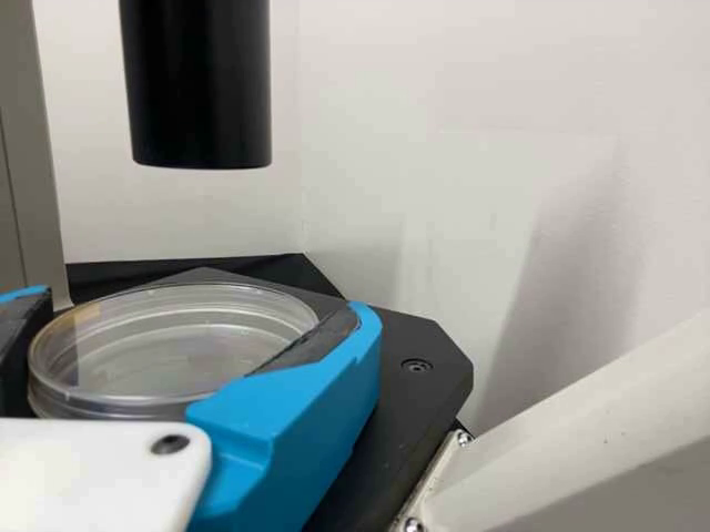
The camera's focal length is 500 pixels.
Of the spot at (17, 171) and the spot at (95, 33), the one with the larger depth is the spot at (95, 33).
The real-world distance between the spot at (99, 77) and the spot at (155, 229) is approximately 8.3 in.
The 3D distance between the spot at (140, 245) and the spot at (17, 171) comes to 20.2 in.
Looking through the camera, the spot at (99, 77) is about 25.3 in away.
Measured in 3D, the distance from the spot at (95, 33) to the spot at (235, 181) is 9.8 in.
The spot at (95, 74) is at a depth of 25.2 in.
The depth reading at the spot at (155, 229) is 28.6 in.
